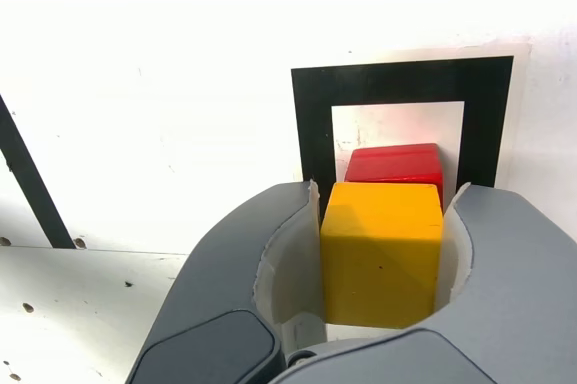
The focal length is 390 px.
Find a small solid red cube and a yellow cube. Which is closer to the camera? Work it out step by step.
Small solid red cube: pixel (410, 163), depth ~ 17.1 cm
Yellow cube: pixel (381, 233), depth ~ 12.2 cm
Compare the depths: 12.2 < 17.1
Answer: yellow cube
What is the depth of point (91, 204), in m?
0.248
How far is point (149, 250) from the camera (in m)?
0.258
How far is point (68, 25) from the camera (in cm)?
19.2
